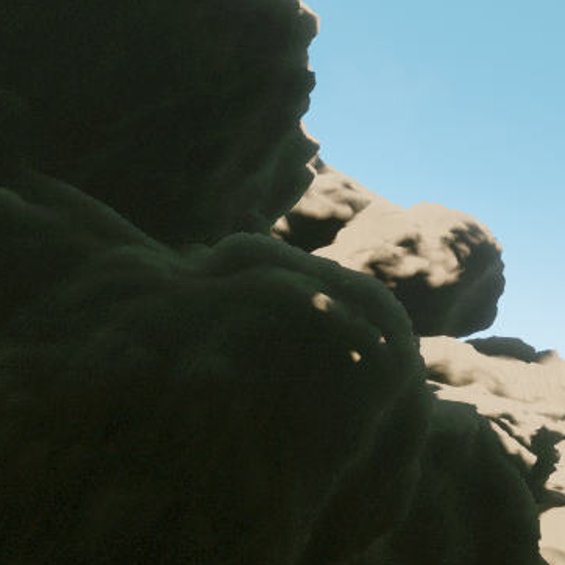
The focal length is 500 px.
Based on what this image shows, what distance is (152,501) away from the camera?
12.2 metres

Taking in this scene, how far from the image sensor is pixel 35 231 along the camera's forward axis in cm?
1986

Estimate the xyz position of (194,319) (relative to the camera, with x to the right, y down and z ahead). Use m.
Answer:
(-2.87, 1.29, 16.77)

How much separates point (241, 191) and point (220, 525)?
102 ft

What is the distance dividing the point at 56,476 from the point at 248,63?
86.4 ft

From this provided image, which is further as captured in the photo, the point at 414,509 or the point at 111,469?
the point at 414,509

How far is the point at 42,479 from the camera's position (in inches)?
481

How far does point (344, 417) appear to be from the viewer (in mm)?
15050

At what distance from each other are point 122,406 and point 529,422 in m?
37.4

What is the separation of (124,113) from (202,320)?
16.4m

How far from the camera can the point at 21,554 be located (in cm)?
1134

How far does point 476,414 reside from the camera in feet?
106

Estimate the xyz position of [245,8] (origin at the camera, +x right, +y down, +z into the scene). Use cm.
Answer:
(-219, -1733, 3368)

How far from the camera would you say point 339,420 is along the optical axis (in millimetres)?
14946

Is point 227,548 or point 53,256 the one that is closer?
point 227,548

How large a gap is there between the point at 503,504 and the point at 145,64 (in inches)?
1273

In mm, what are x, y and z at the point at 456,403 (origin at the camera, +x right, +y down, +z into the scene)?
(11855, 8283, 32530)

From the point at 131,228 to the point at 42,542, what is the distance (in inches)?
587

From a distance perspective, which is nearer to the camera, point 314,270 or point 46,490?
point 46,490

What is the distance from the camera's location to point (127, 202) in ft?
91.8

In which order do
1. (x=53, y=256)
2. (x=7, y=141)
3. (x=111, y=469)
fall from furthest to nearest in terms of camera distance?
(x=7, y=141), (x=53, y=256), (x=111, y=469)

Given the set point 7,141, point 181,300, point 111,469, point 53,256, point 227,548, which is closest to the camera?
point 227,548

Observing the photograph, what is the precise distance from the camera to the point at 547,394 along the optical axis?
235ft
